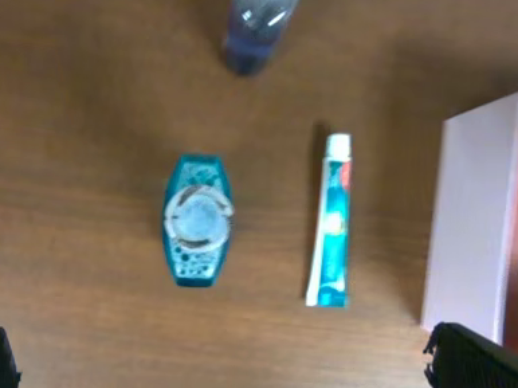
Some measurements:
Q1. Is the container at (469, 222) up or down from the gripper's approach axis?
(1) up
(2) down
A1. (2) down

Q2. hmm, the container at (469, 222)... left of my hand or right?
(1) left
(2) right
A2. (2) right

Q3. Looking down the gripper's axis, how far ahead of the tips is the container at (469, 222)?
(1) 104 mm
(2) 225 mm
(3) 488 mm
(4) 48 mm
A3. (2) 225 mm

